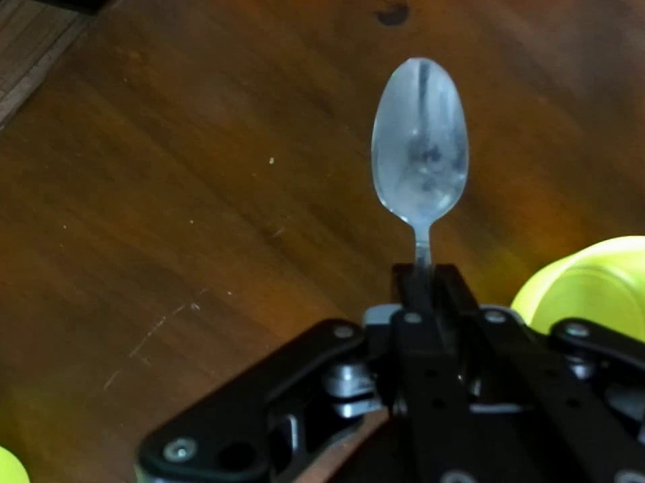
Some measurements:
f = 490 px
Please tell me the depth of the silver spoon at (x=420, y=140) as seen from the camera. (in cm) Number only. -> 16.4
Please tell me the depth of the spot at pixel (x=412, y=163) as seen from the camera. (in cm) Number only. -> 16.5
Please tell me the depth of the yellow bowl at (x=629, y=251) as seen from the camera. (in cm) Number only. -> 24.9
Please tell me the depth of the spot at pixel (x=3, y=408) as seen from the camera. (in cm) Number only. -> 26.0
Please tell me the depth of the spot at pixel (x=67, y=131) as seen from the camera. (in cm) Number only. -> 26.3
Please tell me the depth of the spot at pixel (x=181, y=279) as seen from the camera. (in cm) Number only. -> 26.6
